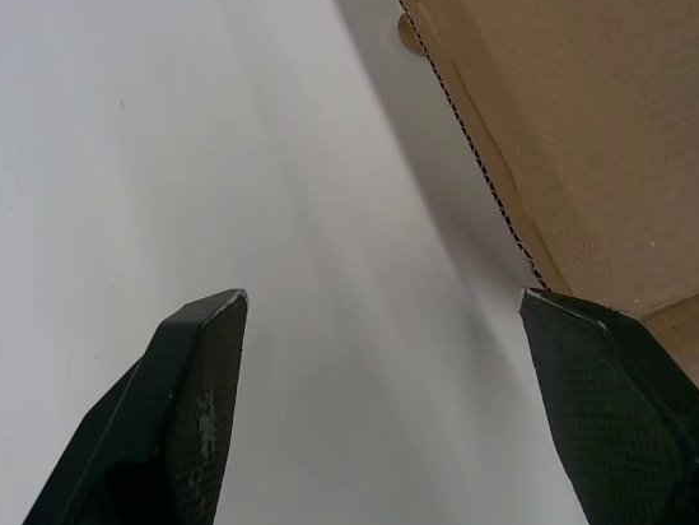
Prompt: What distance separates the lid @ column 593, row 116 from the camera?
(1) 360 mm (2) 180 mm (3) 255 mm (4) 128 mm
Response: (4)

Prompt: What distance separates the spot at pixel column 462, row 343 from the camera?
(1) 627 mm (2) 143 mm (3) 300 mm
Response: (2)

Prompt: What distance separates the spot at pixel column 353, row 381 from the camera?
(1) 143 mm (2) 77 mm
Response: (1)

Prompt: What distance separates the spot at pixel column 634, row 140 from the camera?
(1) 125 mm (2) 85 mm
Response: (1)

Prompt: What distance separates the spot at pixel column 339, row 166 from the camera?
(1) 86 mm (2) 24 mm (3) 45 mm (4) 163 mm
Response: (4)

